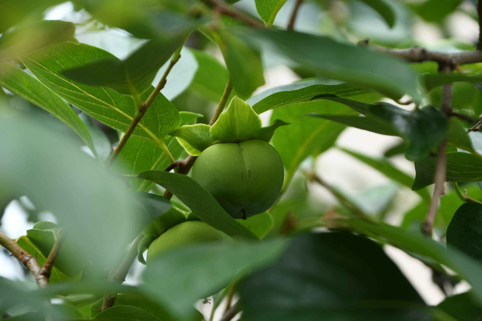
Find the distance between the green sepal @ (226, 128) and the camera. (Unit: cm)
33.7 centimetres
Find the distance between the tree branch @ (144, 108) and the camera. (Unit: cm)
31.7 centimetres
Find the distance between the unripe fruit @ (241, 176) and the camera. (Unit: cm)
31.9 centimetres
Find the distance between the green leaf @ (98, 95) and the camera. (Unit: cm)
33.6 centimetres
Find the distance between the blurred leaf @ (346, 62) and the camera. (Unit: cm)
23.9 centimetres
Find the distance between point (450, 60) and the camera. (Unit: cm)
35.8 centimetres
